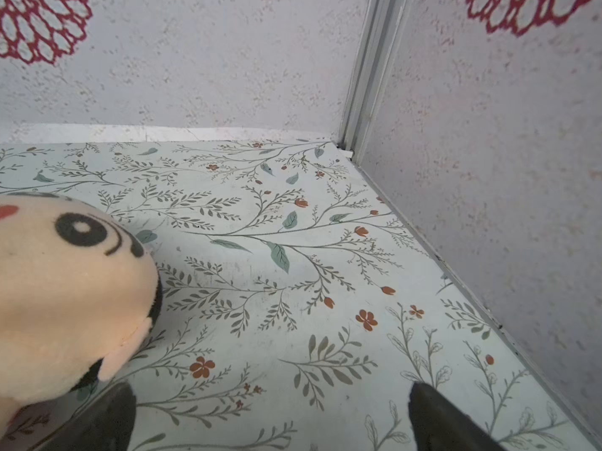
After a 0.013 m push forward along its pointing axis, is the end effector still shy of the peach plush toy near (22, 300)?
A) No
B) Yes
B) Yes
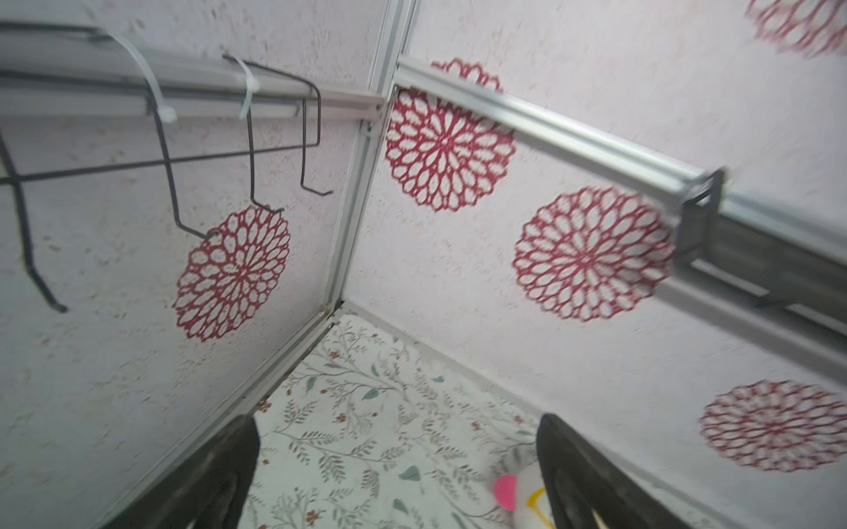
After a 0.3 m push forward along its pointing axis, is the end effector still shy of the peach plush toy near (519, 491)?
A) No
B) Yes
A) No
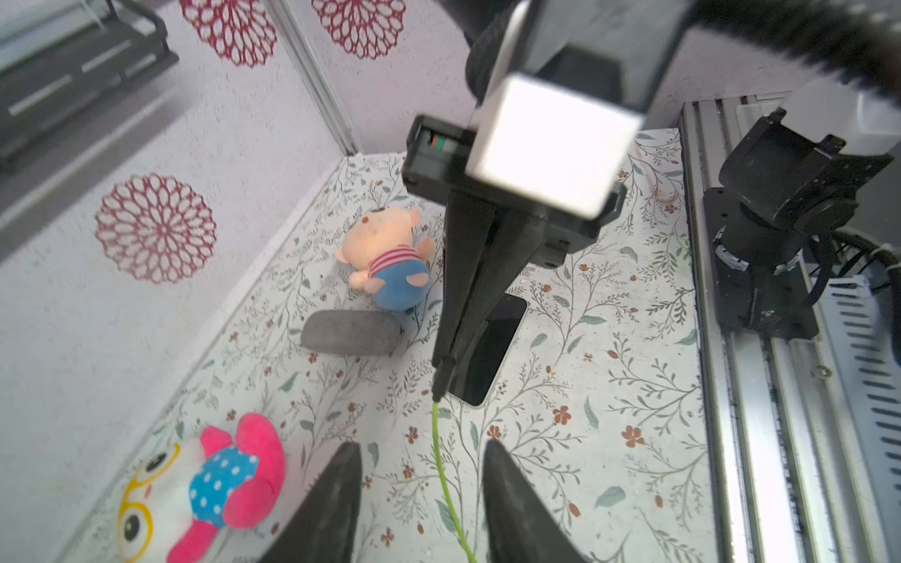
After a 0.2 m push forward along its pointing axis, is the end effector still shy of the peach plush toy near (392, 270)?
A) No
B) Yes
B) Yes
